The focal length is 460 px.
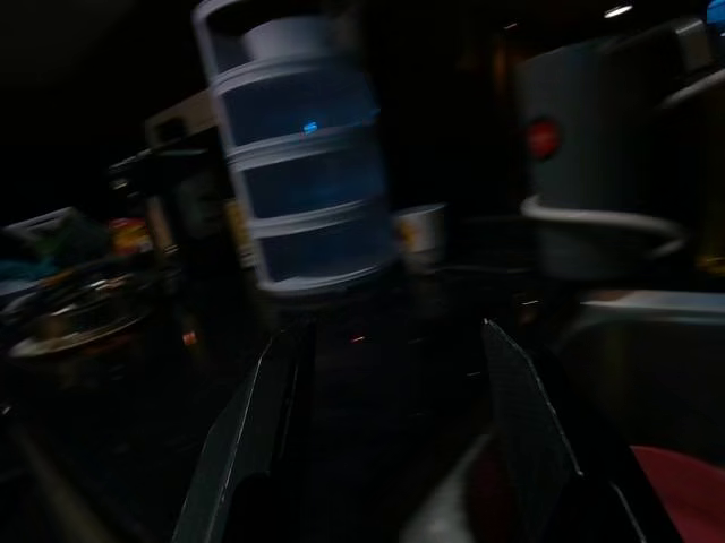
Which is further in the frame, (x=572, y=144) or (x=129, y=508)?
(x=572, y=144)

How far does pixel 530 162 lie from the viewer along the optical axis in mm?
501

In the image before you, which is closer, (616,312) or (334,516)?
(334,516)

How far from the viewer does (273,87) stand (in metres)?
0.651

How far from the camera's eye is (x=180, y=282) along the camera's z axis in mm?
857

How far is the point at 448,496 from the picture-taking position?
10.59 inches

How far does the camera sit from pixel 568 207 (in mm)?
472

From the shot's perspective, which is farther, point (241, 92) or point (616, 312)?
point (241, 92)

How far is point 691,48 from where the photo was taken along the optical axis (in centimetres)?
40.5

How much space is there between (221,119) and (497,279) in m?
0.437

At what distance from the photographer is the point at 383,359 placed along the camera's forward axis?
1.332 ft

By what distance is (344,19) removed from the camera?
649mm

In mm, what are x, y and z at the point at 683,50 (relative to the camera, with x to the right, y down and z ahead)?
(285, -189, 408)

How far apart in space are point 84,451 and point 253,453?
36.0 cm

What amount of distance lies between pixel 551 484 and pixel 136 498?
11.45 inches

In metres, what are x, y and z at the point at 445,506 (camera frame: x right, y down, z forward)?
(0.048, 0.139, 0.263)

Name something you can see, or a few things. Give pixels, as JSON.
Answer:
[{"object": "stacked containers", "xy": [300, 171]}]

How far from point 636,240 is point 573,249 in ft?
0.190
